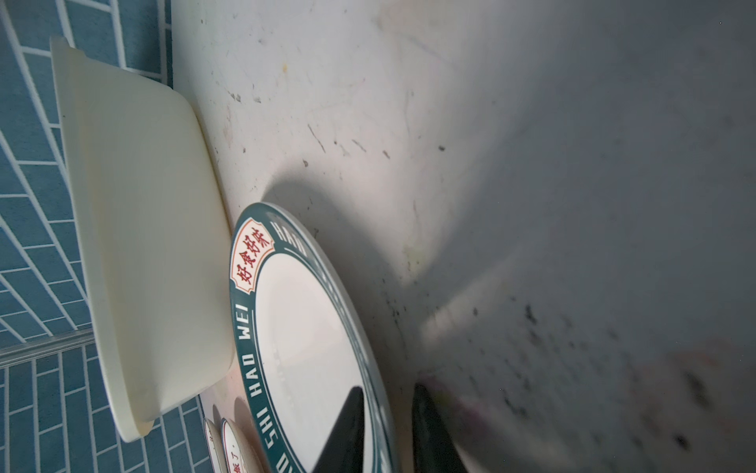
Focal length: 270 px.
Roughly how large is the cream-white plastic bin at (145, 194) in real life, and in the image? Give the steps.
True size ≈ 27.1 cm
Opposite edges: (125, 71), (182, 401)
Size in the image = sqrt((182 - 125)^2 + (401 - 71)^2) = 335 px
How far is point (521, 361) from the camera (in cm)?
6.7
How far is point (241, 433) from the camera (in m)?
0.294
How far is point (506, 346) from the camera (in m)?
0.070
